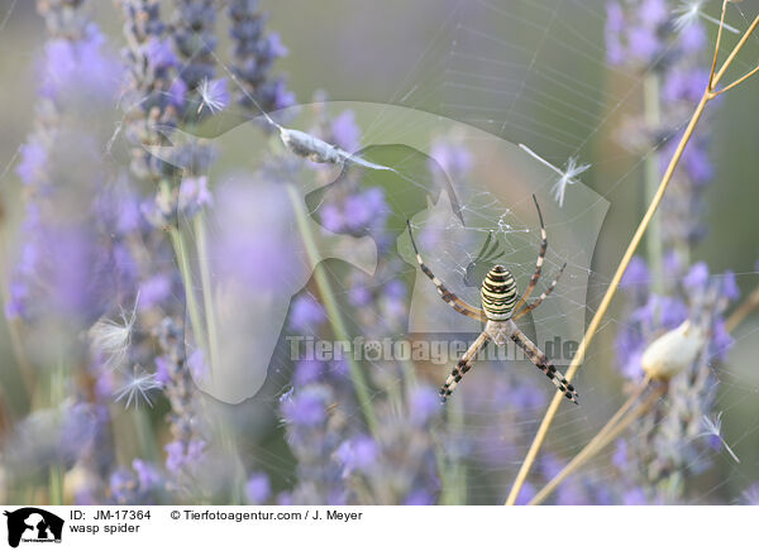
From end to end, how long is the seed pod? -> 0.5 inches
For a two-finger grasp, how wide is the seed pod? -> 0.3 inches
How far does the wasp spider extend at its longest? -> 1.9 inches
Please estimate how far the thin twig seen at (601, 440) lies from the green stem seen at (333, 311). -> 2.5 inches
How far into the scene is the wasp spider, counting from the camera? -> 8.4 inches
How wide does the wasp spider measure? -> 1.3 inches
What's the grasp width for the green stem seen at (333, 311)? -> 0.1 inches
